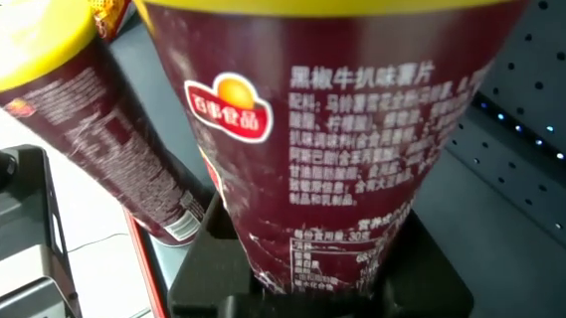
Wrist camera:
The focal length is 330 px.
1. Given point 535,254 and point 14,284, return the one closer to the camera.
point 535,254
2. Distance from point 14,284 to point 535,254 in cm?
54.9cm
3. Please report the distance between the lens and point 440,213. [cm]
27.9cm
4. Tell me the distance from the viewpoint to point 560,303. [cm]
23.1cm
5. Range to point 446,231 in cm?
27.0cm
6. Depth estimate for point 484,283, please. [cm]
24.7cm
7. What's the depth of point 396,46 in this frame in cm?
3.6cm
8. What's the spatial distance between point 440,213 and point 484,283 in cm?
5.9cm
